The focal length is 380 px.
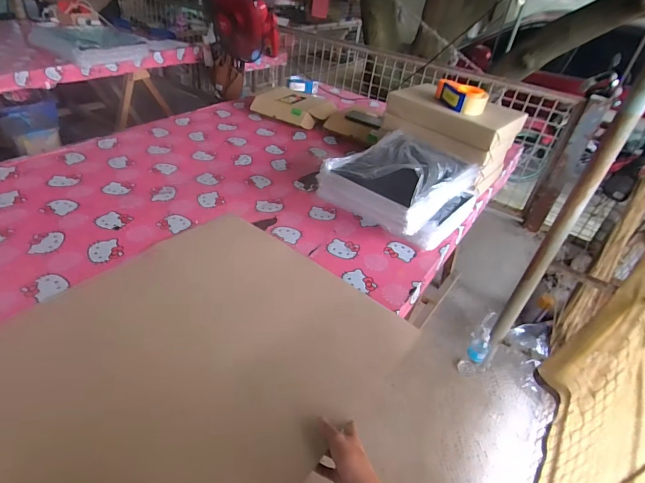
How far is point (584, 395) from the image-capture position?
1.403m

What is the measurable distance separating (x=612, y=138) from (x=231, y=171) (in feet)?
3.868

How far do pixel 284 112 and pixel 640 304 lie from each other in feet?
4.945

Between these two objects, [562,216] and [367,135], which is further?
[367,135]

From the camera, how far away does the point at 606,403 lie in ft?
3.991

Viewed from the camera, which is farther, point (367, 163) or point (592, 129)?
point (592, 129)

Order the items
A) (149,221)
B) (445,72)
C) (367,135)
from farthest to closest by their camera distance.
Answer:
(445,72), (367,135), (149,221)

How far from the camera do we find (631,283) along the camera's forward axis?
133.2cm

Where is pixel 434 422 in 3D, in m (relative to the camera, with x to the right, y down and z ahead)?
(0.473, 0.762, 1.592)

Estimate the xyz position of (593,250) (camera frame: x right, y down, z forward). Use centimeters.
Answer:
(127.8, 4.2, 178.4)

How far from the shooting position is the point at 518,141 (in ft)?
5.993

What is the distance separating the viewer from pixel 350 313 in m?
0.795

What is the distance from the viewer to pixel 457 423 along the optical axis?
162.1 cm

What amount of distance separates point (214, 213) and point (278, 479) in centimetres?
71.6

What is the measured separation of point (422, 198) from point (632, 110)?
2.176 ft

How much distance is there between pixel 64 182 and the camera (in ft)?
3.723

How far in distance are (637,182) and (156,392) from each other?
1.892 meters

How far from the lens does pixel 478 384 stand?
177.9 centimetres

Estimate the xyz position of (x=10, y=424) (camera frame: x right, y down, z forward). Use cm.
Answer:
(-44.5, 26.1, 53.8)

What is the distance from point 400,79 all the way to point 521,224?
1.002 meters

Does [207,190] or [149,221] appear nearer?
[149,221]

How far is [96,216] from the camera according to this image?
101.2 centimetres

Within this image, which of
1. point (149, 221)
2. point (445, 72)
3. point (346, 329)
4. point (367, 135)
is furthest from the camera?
point (445, 72)
